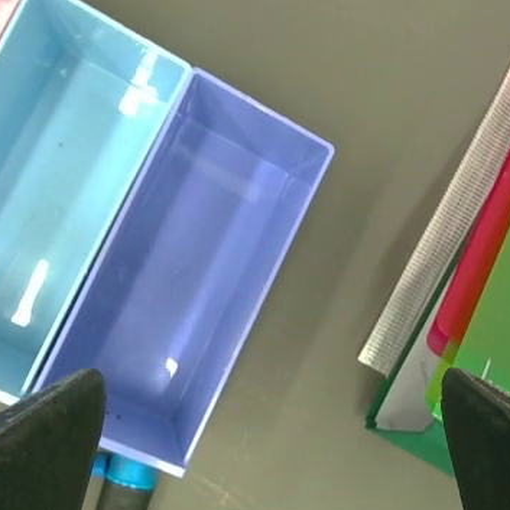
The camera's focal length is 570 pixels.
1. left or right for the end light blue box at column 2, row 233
left
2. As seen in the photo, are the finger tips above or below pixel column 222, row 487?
above
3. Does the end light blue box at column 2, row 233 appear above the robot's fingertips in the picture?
yes
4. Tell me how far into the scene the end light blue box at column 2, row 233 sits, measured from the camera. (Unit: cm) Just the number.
30.1
